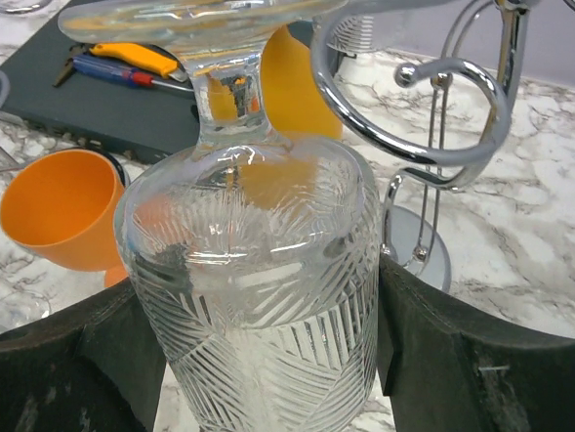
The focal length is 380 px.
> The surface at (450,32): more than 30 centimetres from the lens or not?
yes
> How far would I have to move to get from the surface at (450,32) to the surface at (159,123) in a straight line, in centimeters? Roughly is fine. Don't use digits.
forty-two centimetres
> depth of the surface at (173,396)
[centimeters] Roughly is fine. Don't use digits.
thirty-six centimetres
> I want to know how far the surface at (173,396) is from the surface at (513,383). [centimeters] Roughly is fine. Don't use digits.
thirty-seven centimetres
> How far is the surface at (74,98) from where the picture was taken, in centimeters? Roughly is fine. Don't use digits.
fifty centimetres
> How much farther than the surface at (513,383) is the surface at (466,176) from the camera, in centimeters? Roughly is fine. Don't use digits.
sixteen centimetres
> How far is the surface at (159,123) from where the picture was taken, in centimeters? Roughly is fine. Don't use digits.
forty-seven centimetres
